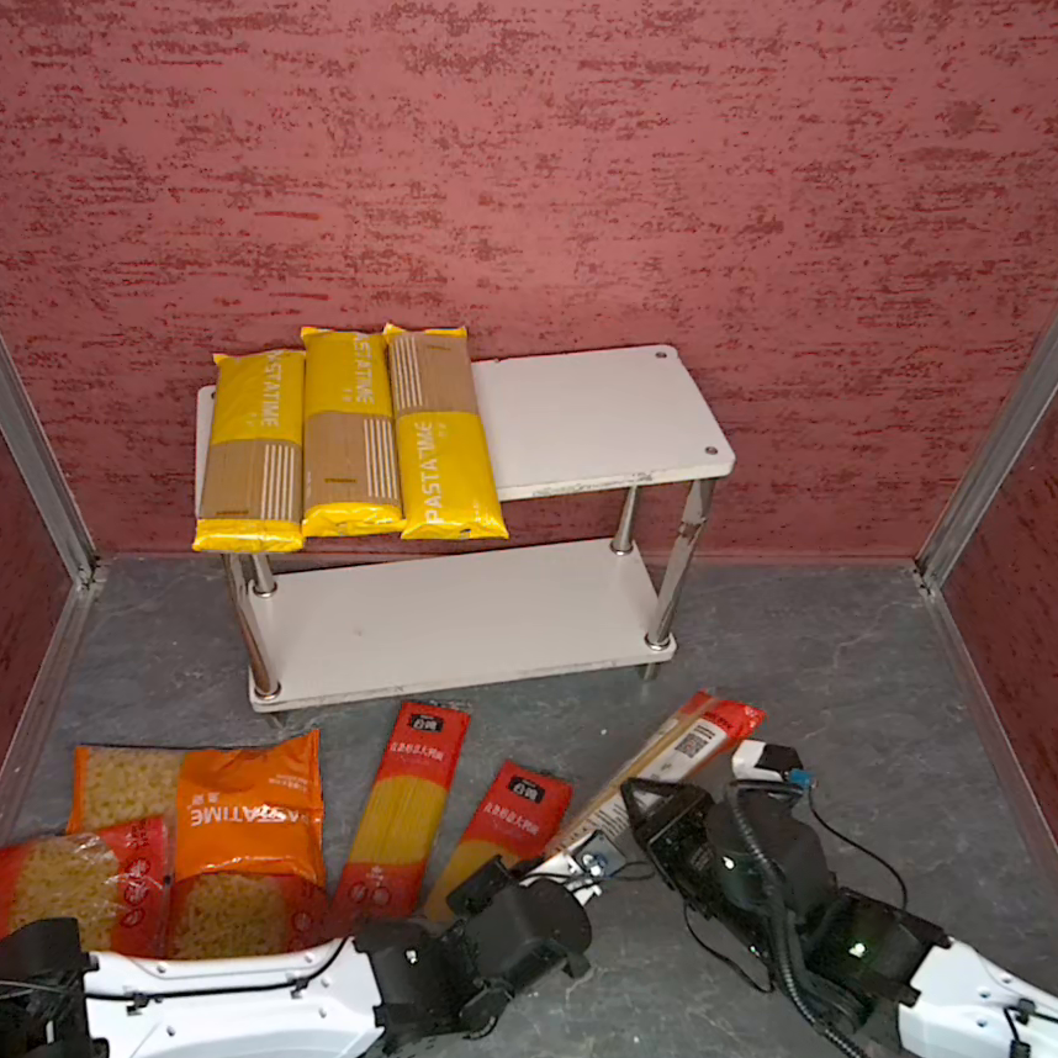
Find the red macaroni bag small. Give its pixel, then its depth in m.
(110, 882), 0.865 m
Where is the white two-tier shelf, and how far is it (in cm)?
(630, 419), 87.1 cm
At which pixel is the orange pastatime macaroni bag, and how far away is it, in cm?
(255, 798), 93.1 cm
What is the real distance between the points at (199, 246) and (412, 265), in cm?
22.0
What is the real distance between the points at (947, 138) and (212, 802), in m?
0.962
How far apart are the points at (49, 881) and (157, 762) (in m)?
0.158
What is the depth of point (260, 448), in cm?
80.3
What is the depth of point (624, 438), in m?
0.852
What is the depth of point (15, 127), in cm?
83.9
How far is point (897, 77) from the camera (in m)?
0.799
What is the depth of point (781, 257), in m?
0.927
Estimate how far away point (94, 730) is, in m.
1.060
